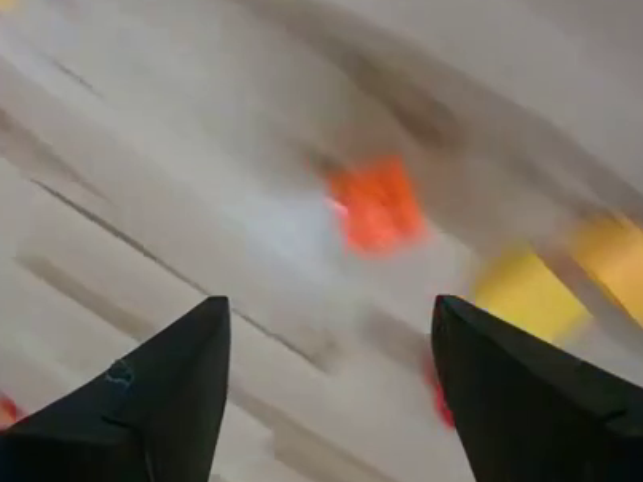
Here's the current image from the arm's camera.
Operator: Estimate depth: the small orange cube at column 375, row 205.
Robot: 210 millimetres
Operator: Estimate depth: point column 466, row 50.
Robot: 206 millimetres
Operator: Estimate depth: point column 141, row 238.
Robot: 244 millimetres
